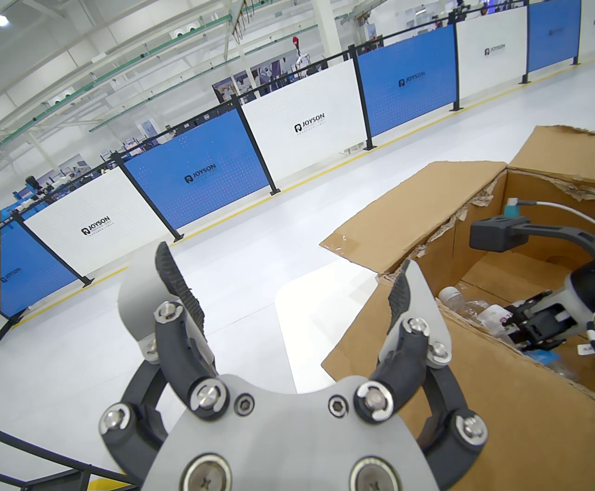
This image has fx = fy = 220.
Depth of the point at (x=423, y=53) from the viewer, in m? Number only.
2.509
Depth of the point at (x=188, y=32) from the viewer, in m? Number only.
6.351
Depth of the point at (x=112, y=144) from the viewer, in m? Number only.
7.616
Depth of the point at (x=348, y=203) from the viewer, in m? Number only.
2.036
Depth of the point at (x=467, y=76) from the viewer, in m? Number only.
2.754
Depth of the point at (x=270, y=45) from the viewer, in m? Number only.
7.526
